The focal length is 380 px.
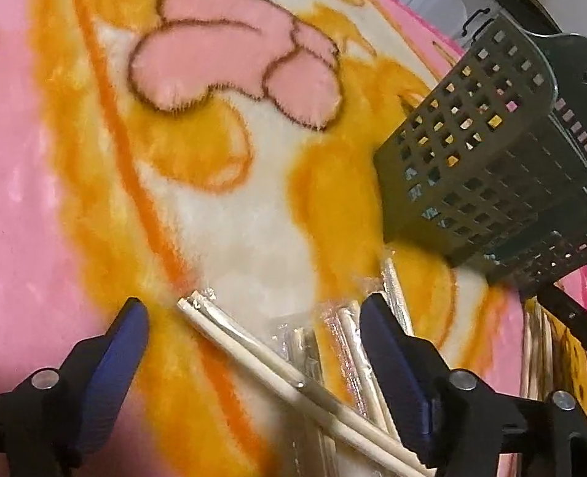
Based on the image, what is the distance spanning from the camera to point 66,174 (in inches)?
4.72

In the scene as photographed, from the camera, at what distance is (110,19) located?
0.16 metres

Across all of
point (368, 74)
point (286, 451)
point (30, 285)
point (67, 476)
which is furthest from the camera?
point (368, 74)

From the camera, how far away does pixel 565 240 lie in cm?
20.3

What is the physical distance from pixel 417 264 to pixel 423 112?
86 millimetres

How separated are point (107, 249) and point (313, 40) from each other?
9.03 inches

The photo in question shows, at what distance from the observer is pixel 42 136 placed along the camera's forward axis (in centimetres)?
11.9

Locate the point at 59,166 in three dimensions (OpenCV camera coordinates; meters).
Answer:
(-0.086, -0.026, 0.120)

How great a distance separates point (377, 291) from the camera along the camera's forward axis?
179mm

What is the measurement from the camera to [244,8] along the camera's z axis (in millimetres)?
237

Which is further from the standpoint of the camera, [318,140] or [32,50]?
[318,140]

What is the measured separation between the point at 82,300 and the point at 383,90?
26.8 centimetres

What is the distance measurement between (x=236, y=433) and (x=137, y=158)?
0.11m

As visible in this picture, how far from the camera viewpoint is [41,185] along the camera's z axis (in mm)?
113

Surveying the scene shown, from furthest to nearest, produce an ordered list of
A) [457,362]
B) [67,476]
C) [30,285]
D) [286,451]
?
[457,362] > [286,451] > [30,285] > [67,476]

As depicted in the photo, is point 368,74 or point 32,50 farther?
point 368,74

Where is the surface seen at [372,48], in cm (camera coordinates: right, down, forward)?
(8.0, -17.8, 32.4)

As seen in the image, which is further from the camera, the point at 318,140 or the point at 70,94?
the point at 318,140

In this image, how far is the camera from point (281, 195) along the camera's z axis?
0.17 m

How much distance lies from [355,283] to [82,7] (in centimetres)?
20.8

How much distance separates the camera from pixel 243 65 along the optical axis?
0.20m

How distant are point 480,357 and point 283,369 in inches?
5.67

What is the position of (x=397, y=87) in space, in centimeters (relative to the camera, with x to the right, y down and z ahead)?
(9.5, -13.1, 30.8)
